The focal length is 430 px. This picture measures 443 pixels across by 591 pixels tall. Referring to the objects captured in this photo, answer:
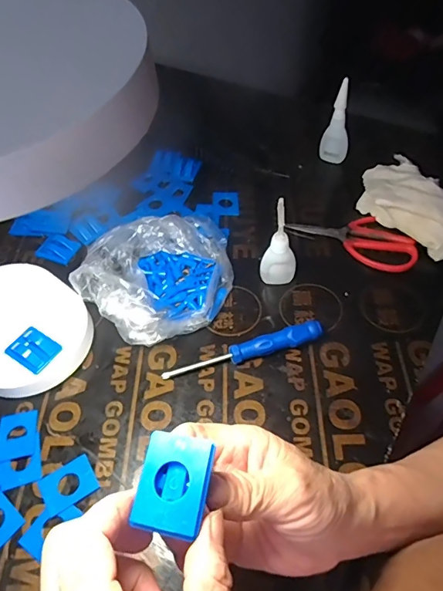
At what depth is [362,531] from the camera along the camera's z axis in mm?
260

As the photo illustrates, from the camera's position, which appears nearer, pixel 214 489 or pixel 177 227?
pixel 214 489

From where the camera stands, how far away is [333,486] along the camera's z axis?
24.9cm

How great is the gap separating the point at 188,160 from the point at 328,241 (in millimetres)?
228

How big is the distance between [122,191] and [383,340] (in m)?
0.37

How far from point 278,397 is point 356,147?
371 millimetres

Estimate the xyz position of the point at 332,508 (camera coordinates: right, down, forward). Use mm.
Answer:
(62, 118, 239)

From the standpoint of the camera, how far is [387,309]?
0.44 metres

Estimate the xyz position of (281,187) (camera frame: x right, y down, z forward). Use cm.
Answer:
(7.7, -14.0, 55.4)

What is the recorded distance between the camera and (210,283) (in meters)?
0.45

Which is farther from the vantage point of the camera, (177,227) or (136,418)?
(177,227)

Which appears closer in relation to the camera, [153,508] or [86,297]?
[153,508]

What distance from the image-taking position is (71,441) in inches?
14.55

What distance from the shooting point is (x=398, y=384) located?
38.7cm

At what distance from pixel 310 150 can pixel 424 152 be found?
0.15 metres

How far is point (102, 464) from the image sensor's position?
358mm

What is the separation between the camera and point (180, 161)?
58.9cm

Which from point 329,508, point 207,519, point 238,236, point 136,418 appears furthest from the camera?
point 238,236

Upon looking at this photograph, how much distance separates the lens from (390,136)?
58.8 cm

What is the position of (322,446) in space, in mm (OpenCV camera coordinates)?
(85, 126, 359)

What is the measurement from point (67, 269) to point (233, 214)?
0.21m

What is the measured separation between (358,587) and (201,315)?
24.8cm

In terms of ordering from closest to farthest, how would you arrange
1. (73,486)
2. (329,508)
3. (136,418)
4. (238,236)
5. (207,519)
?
(207,519), (329,508), (73,486), (136,418), (238,236)
